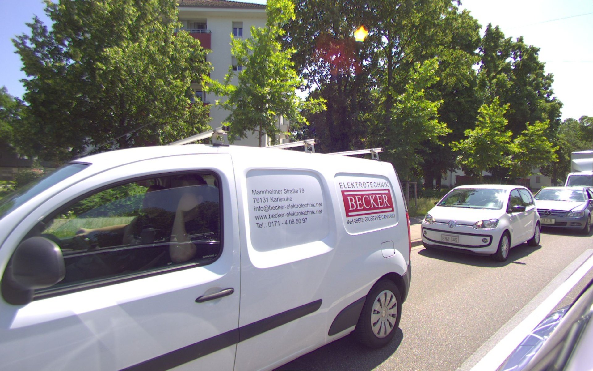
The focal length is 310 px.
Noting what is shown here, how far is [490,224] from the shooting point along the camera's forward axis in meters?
6.08

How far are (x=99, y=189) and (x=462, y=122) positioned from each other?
26.9m

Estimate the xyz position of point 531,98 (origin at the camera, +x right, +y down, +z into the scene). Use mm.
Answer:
(24484, -8227, 31442)

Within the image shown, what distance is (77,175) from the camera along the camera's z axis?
4.96 ft

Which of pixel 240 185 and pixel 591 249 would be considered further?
pixel 591 249

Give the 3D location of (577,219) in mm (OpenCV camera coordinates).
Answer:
(8605, 1101, 9251)

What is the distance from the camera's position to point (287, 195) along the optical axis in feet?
7.47

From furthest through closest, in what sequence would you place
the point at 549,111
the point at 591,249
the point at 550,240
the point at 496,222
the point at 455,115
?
the point at 549,111 → the point at 455,115 → the point at 550,240 → the point at 591,249 → the point at 496,222

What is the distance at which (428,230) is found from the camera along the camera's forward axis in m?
6.70

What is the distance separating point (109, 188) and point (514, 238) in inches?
282

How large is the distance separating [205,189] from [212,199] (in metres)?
0.08

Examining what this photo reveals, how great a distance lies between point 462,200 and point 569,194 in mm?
7552

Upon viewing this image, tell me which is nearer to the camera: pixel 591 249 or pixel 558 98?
pixel 591 249

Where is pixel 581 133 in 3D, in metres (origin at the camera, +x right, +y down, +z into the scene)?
(44.06, -7.07, 46.78)

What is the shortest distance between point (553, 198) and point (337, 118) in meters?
9.60

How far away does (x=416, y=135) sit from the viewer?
487 inches

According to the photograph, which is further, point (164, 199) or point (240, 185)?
point (240, 185)

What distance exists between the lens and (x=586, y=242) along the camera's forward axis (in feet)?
25.6

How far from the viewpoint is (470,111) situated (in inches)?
926

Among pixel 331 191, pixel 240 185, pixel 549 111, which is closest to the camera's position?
pixel 240 185

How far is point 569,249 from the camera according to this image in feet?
22.8

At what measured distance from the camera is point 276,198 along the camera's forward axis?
2176 millimetres

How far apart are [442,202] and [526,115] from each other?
1264 inches
